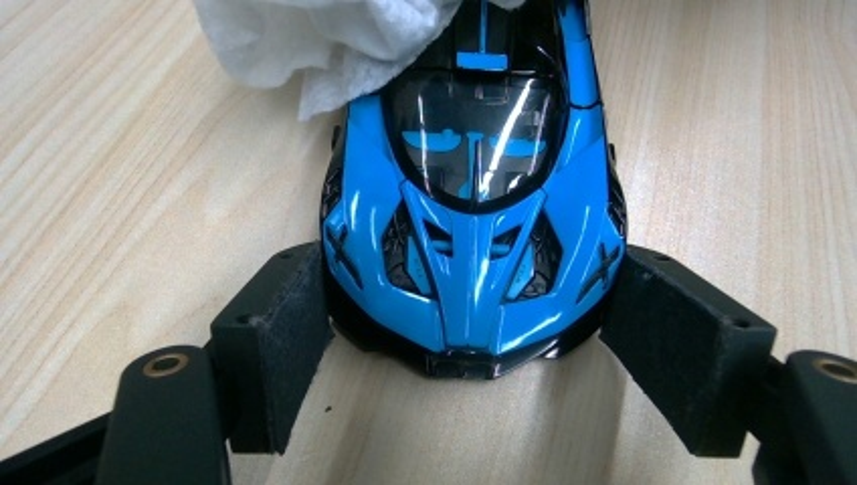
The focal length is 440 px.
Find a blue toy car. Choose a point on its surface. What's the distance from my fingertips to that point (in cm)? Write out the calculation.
Where the fingertips would meet: at (465, 271), depth ≈ 11.4 cm
Blue toy car: at (473, 201), depth ≈ 8.7 cm
Forward = object depth − fingertip depth = 8.7 − 11.4 = -2.7 cm
Right of the fingertips ≈ -0.1 cm
Down from the fingertips ≈ -1.6 cm
Distance = √(forward² + right² + down²) = √((-2.7)² + (-0.1)² + (-1.6)²) = 3.1 cm
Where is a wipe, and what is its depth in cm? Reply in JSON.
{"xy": [346, 43], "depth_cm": 10.2}
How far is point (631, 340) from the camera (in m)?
0.08
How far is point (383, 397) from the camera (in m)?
0.10
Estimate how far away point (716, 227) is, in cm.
12.1
